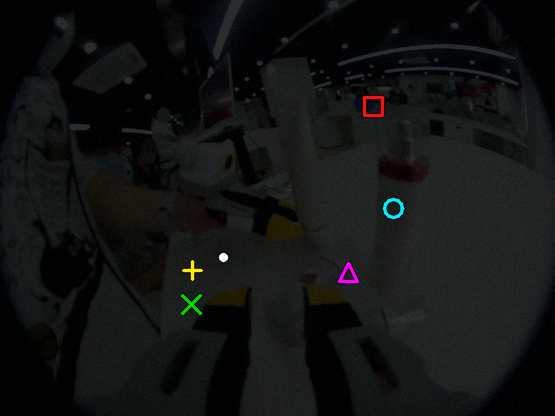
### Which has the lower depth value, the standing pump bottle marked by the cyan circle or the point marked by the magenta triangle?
the standing pump bottle marked by the cyan circle

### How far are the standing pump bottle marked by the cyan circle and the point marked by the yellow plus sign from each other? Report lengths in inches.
~11 inches

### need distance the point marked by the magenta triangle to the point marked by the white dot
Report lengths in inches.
~7 inches

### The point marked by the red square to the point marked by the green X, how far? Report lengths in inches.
~124 inches

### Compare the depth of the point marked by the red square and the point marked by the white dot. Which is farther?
the point marked by the red square

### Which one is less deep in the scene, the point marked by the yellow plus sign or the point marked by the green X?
the point marked by the green X

